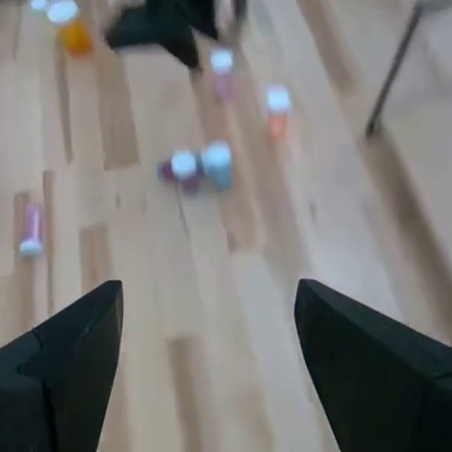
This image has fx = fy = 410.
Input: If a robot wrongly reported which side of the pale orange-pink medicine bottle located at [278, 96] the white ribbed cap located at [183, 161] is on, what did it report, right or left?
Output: right
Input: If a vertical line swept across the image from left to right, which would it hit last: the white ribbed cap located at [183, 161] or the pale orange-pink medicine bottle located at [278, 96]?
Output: the pale orange-pink medicine bottle
